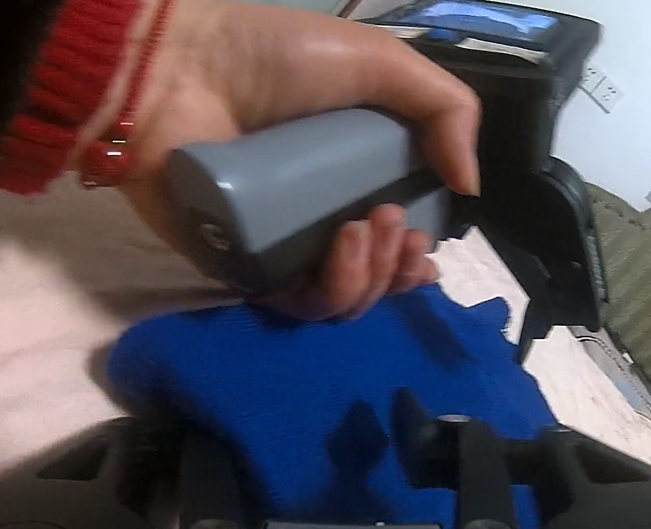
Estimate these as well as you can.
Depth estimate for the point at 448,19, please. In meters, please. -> The camera is 0.180 m from the point at 448,19.
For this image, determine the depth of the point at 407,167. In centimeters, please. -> Depth: 14.4 cm.
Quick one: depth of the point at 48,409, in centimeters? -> It's about 10.3 cm away.
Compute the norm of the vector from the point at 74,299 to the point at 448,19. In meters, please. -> I'd say 0.184 m.
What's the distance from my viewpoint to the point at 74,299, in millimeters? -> 135 mm or so.
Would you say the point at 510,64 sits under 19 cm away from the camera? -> Yes
